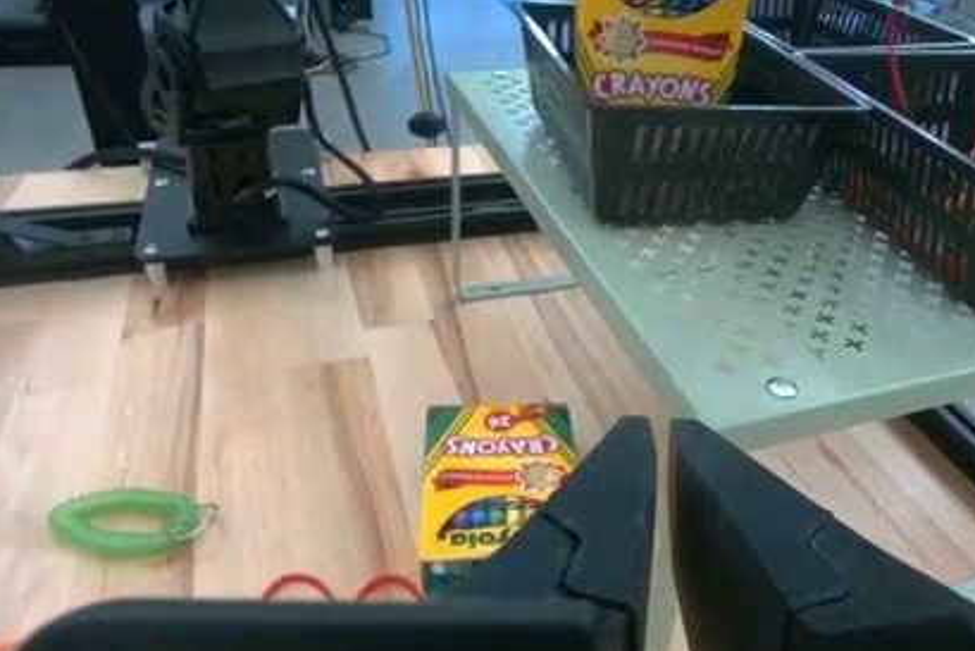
Rotate the picture 90 degrees anticlockwise: which edge, bottom or top, is the green coil now closer to? Answer: Bottom
Taking the green coil as zero, is the gripper's sideways error toward the camera's left or right? Answer: Right
